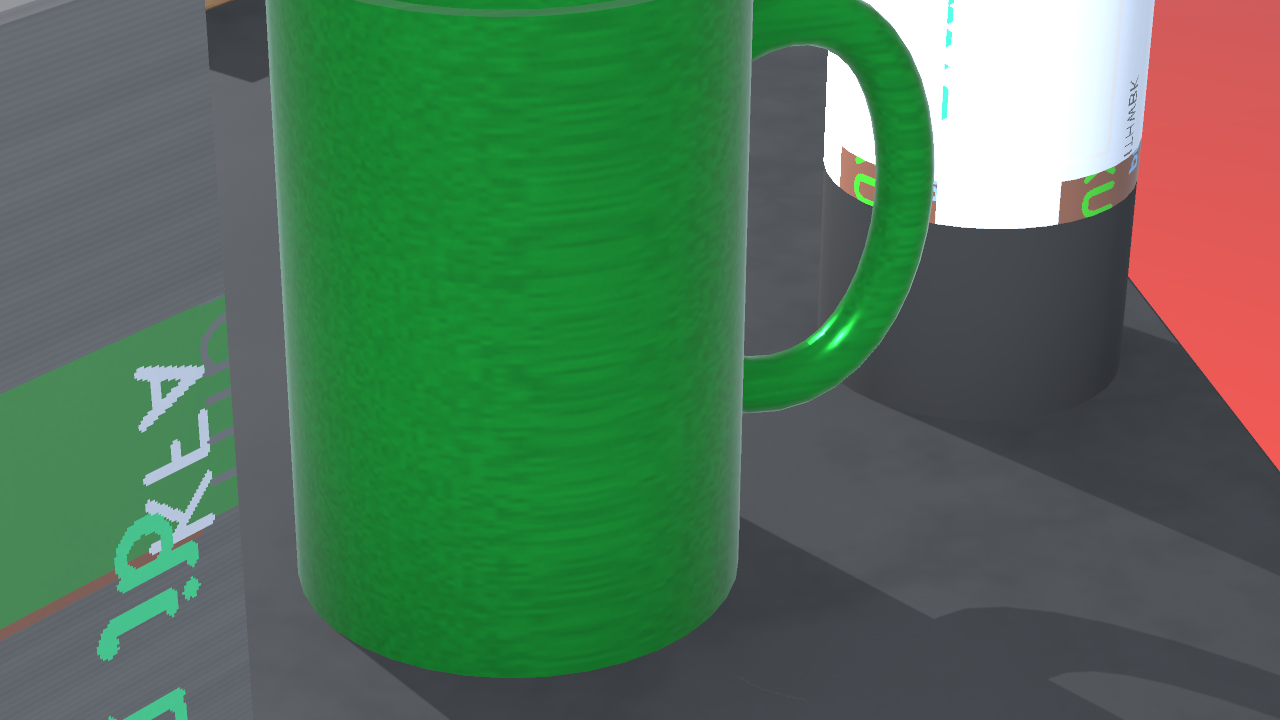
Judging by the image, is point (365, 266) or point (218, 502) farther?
point (365, 266)

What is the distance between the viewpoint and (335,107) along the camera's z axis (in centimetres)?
42.0

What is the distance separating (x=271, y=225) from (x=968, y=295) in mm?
168

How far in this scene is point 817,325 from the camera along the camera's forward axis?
570 millimetres

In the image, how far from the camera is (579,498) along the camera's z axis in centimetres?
44.2

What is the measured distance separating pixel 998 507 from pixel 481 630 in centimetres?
10.6

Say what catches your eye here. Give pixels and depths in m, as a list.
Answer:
- mug [546,309]: 0.425 m

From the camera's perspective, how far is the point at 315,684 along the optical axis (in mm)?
453

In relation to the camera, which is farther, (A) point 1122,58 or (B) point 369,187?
(A) point 1122,58

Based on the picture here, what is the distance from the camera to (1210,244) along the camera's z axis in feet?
9.20

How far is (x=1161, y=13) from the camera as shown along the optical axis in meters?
3.39

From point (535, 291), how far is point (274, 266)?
0.591 feet

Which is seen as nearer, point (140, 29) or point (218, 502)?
point (140, 29)

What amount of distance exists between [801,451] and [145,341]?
268mm

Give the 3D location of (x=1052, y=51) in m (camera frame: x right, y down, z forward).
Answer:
(0.073, -0.055, 0.501)

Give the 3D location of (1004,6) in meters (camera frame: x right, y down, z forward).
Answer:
(0.064, -0.062, 0.496)

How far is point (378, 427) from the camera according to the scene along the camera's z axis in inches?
17.34

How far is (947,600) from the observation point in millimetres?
477
